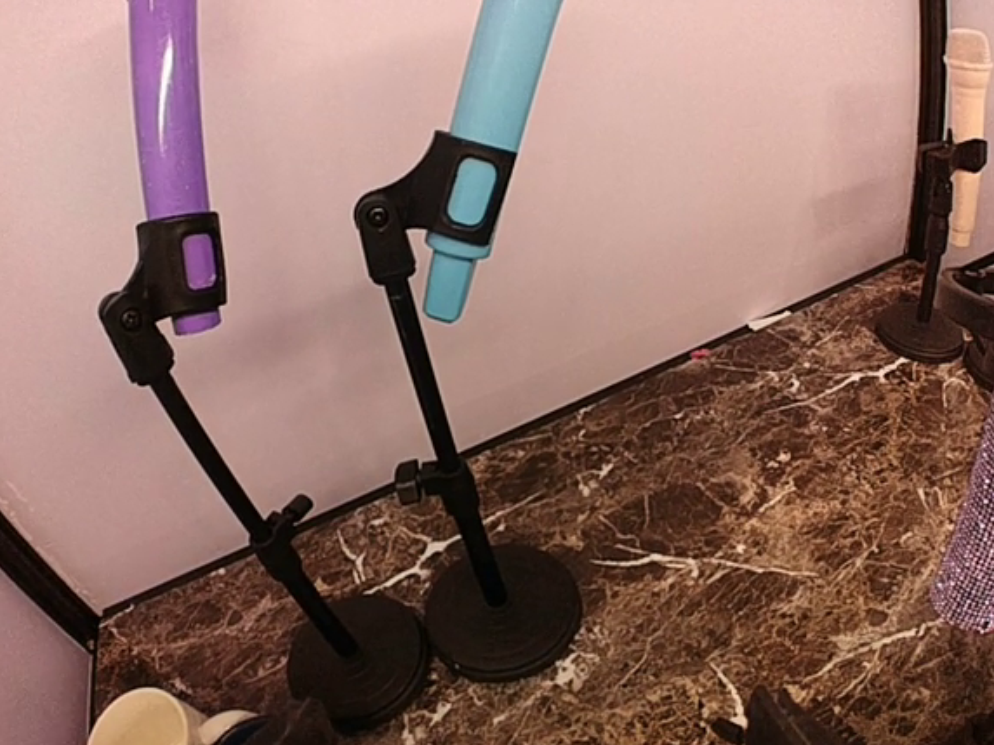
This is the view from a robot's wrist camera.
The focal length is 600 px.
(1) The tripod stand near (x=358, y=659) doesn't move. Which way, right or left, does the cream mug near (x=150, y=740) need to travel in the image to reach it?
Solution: Right.
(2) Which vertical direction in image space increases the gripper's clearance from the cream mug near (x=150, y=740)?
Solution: Up.
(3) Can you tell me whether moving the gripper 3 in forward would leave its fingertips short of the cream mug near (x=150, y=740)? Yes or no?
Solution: Yes.
